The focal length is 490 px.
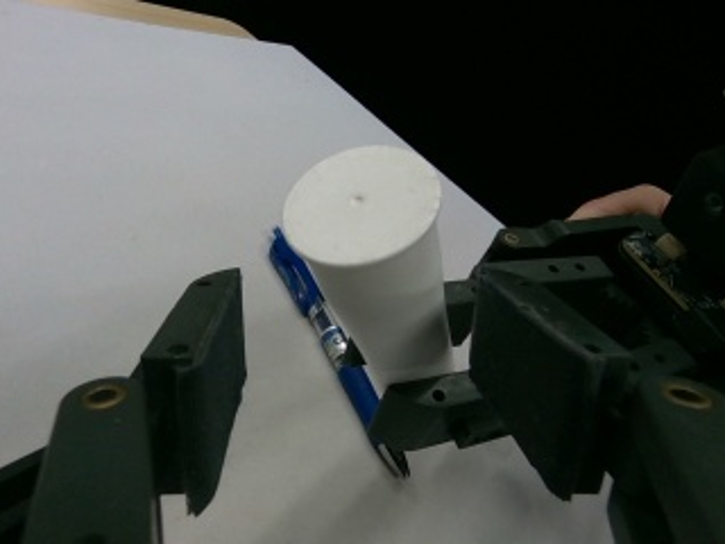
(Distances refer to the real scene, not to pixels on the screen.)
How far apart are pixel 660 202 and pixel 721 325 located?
3.16 inches

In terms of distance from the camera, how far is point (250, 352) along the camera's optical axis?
0.701 feet

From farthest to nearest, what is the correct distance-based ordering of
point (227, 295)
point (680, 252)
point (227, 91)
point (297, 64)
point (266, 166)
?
point (297, 64)
point (227, 91)
point (266, 166)
point (680, 252)
point (227, 295)

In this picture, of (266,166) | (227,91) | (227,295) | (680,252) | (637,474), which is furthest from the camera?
(227,91)

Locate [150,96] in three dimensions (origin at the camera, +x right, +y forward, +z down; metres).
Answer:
(-0.146, 0.326, -0.121)

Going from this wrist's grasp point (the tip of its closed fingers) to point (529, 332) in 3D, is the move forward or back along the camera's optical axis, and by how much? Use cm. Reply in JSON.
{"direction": "back", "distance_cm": 2.9}

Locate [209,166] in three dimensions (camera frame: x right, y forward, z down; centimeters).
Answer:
(-9.6, 30.2, -6.6)

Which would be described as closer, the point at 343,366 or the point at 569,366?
the point at 569,366

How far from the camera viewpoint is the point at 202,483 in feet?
0.250

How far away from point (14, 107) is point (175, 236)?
114 mm

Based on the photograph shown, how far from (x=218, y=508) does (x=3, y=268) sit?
0.399ft

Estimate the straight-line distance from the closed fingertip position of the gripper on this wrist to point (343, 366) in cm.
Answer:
11.8

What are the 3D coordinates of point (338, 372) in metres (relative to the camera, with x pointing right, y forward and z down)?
(-0.012, 0.229, 0.047)

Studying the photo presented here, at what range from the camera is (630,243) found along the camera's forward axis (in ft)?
0.577

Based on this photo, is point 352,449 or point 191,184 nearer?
point 352,449

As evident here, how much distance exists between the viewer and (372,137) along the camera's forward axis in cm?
49.5

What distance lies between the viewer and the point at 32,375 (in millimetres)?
155

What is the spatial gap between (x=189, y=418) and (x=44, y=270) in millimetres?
154

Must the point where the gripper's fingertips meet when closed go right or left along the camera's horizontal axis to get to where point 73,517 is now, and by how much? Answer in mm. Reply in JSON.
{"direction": "left", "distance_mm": 29}

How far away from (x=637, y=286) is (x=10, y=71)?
32.9cm

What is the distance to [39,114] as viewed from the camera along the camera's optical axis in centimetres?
25.0

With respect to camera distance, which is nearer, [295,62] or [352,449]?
[352,449]

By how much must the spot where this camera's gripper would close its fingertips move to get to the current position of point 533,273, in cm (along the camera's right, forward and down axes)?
(5.6, 5.2, -0.7)

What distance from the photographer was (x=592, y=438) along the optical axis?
7.6 centimetres

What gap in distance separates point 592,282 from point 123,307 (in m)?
0.175

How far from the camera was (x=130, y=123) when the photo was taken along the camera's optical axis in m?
0.289

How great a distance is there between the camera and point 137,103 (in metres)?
0.310
